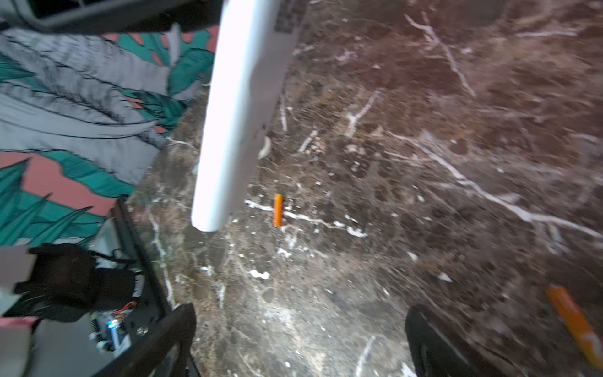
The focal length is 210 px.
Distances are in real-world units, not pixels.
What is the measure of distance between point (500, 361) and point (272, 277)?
21.1 cm

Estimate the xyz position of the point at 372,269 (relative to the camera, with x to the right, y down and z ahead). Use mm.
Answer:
(73, 69, 213)

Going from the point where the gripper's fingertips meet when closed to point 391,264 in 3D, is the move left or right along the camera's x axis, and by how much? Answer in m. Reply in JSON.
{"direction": "right", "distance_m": 0.091}

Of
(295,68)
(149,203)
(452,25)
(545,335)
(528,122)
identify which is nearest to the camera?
(545,335)

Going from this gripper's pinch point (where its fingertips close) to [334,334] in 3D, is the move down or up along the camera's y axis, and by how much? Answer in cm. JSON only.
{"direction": "down", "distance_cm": 7.8}

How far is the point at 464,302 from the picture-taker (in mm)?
171

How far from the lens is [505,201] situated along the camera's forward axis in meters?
0.180

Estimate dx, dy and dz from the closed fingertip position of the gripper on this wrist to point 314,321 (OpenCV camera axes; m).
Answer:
(0.017, 0.074, 0.128)

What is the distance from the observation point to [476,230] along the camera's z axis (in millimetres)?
183

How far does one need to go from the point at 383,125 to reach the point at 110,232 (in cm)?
66.0

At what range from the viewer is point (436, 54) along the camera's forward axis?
0.845 ft

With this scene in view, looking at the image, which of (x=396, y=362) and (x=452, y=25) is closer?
(x=396, y=362)

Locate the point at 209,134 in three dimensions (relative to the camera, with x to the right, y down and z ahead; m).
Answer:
(-0.046, -0.029, 0.107)

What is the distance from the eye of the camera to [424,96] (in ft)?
0.811

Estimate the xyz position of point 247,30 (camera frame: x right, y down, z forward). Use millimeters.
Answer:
(-19, -57, 77)

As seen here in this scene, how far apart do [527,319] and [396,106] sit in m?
0.219

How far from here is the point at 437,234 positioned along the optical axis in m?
0.195

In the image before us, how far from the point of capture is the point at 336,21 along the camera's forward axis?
0.375m

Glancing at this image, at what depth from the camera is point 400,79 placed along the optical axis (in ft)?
0.888

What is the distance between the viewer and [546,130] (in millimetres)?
182

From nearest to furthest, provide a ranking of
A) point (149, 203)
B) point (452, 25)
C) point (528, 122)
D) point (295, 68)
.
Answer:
point (528, 122) < point (452, 25) < point (295, 68) < point (149, 203)

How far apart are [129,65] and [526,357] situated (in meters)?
0.763

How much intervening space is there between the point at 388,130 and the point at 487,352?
21.0 cm

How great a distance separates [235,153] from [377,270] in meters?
0.173

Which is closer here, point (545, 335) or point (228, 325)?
point (545, 335)

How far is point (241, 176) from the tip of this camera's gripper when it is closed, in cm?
7.8

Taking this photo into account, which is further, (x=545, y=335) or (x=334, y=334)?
(x=334, y=334)
